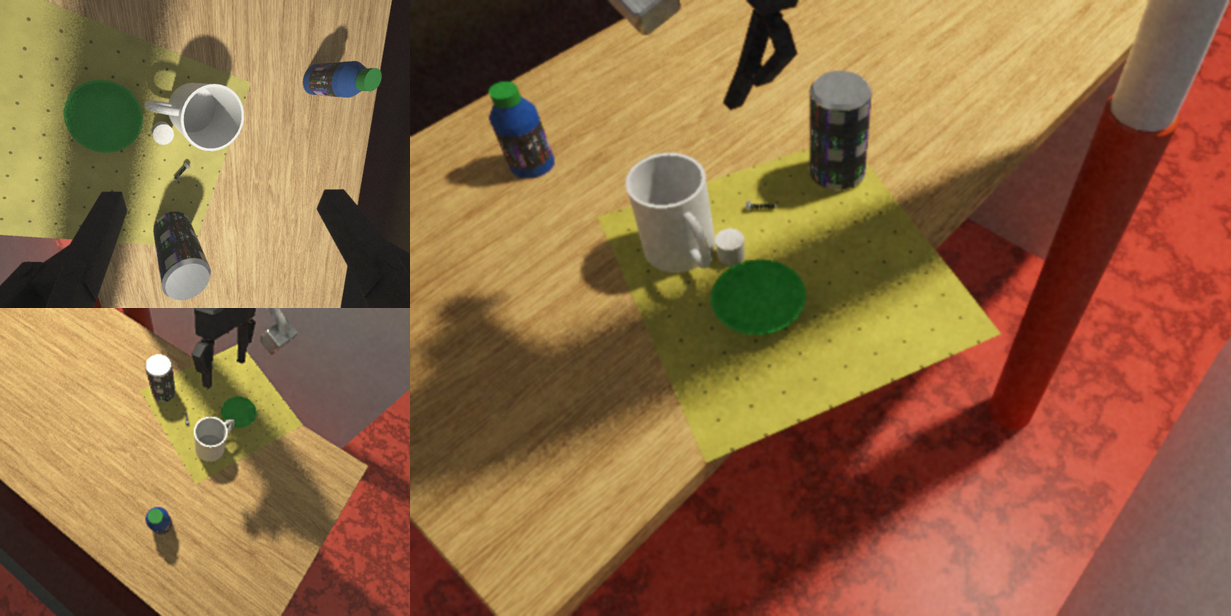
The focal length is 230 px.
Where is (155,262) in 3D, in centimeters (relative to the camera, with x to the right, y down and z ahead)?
(-9.1, 19.7, 41.5)

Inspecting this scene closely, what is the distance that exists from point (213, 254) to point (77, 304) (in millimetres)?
415

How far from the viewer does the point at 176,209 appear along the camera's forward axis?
39.5cm

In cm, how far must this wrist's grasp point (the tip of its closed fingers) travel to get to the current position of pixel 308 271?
57.4

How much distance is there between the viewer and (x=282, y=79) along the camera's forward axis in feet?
1.255

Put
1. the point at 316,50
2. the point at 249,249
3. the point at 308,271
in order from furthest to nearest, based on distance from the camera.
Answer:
the point at 308,271 → the point at 249,249 → the point at 316,50

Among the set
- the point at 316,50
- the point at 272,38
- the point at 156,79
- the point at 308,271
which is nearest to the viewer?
the point at 156,79

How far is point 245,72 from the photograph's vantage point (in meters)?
0.359

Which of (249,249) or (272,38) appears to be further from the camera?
(249,249)

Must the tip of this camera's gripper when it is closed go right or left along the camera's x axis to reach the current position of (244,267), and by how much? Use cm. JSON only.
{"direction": "right", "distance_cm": 7.6}

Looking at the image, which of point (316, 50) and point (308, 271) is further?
point (308, 271)

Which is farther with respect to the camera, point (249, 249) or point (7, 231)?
point (249, 249)

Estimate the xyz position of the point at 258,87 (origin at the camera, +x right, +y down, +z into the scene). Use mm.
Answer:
(89, -109, 374)

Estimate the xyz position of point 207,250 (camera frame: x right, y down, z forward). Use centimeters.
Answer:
(0.4, 18.8, 44.4)

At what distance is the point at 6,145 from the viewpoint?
29.2 centimetres

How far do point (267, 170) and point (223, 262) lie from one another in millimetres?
211

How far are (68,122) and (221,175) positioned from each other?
0.808 feet

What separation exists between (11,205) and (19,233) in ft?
0.149

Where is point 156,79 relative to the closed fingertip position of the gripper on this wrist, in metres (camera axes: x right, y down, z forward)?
(-0.078, -0.129, 0.209)

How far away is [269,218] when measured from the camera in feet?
1.533

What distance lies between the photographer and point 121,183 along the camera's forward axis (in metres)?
0.352

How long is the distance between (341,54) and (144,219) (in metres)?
0.448

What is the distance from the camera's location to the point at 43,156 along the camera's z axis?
0.309 m

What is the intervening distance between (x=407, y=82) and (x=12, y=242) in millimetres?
1206

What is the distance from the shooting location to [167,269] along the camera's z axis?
0.930 ft

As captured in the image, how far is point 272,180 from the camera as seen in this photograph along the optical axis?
44.0 centimetres

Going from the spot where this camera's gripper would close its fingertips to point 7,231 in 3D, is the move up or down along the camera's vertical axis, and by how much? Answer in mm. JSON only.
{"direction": "down", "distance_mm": 87}
